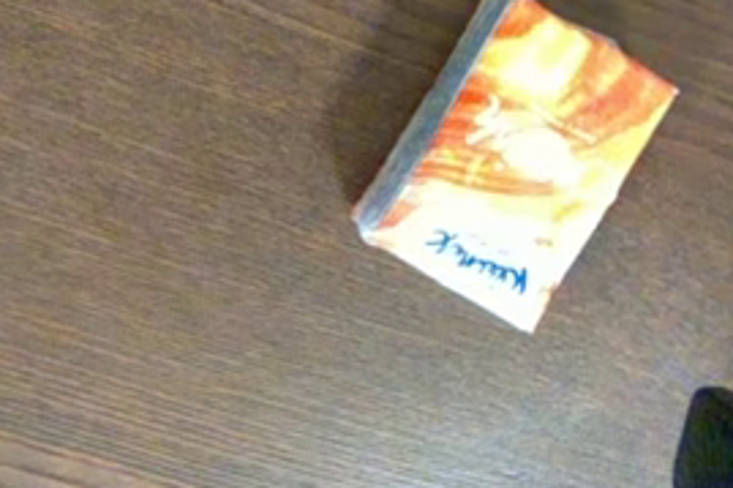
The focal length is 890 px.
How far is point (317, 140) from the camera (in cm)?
25.3
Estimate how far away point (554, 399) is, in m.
0.26
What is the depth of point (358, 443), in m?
0.26
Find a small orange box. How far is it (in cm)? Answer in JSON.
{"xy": [521, 156], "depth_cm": 22.1}
